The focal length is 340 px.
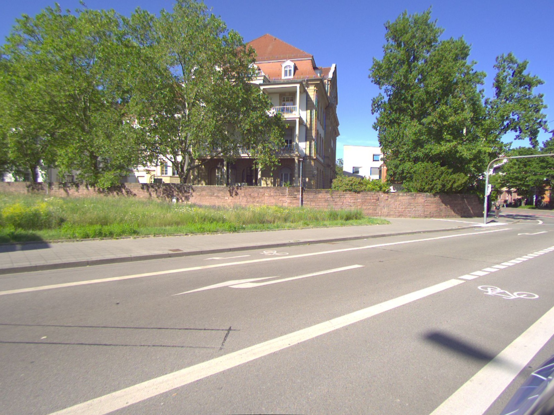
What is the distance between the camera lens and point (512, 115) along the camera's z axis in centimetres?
3132

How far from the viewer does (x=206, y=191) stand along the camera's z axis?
104 feet

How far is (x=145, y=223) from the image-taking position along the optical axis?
44.3 ft

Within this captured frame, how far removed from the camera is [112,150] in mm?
27646

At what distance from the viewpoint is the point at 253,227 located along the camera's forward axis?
49.8ft

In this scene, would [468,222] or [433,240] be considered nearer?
[433,240]

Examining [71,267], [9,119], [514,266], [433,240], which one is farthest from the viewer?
[9,119]

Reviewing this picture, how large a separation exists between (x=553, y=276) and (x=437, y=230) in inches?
488

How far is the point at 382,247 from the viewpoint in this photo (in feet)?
39.7

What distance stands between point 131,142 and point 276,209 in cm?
1604

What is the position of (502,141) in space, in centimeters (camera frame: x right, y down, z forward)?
(2135, -603, 3312)

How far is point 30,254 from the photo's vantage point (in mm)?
8130

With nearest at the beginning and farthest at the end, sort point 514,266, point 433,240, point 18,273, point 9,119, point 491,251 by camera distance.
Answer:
point 18,273
point 514,266
point 491,251
point 433,240
point 9,119

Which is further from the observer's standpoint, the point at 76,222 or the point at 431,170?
the point at 431,170

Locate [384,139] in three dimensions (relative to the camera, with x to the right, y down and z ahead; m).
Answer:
(12.49, -7.65, 40.22)

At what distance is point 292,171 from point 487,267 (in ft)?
115

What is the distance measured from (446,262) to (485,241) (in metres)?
6.82

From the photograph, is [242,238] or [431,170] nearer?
[242,238]

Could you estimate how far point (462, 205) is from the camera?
34757 millimetres

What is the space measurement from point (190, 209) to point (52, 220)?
7.63 m

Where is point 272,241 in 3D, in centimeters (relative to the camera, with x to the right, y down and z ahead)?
(-16, 114, 1198)

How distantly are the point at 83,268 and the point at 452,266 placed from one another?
8617mm

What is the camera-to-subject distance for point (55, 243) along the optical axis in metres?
9.68
